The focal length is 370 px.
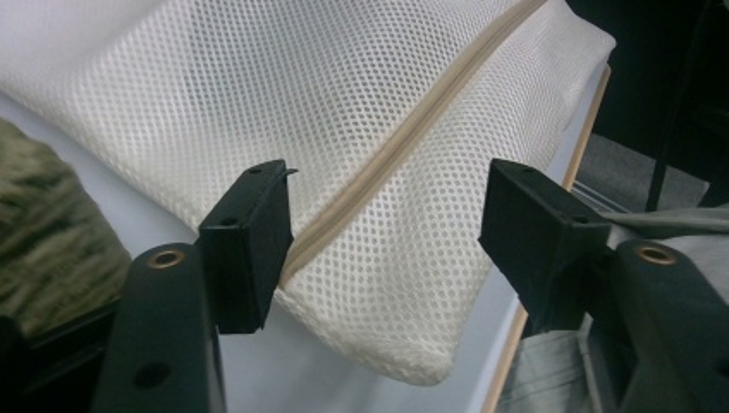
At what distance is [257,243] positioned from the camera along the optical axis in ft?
0.268

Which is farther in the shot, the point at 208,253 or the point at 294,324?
the point at 294,324

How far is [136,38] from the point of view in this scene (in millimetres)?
207

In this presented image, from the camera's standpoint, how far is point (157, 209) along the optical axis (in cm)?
19.5

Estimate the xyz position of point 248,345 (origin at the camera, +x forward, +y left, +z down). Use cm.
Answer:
(16.3, 5.0, 6.1)

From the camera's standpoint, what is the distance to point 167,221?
0.631 ft

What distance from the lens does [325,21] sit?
0.217 meters

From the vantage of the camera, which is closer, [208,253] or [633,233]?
[208,253]

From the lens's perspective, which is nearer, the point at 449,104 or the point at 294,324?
the point at 294,324

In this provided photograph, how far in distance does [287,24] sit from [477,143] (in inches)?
5.10

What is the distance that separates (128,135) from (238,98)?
5.9cm

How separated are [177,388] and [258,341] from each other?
0.416 ft

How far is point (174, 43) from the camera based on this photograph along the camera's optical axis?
0.209m

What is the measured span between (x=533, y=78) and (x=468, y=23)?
0.055 m

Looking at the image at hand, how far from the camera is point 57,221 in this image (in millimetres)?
71

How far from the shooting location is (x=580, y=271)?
0.258ft

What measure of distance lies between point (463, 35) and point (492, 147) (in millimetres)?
84

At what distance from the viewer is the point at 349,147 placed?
0.607ft

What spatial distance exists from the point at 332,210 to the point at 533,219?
9.9cm

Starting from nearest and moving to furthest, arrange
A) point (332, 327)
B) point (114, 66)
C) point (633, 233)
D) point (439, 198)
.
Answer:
point (332, 327), point (439, 198), point (114, 66), point (633, 233)

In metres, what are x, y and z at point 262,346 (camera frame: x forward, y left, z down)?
(0.164, 0.045, 0.062)

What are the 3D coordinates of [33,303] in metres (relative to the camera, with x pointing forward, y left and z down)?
(0.077, 0.069, 0.021)

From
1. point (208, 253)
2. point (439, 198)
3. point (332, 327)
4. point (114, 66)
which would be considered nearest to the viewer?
point (208, 253)
